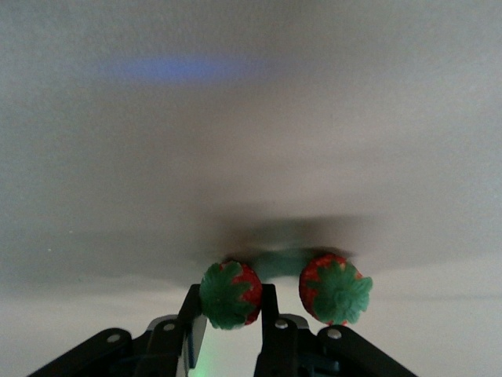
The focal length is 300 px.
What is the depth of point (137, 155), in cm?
10.5
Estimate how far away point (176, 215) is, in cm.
12.7
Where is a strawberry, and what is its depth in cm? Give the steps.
Position in the image: (335, 290)
Endpoints: (304, 268), (360, 311)
Size in pixels = sqrt((360 - 304)^2 + (311 - 268)^2) = 71 px
Physical size: about 2.9 cm
Distance = focal length * physical size / size in pixels = 300 * 2.9 / 71 = 12.3 cm
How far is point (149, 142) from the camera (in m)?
0.10
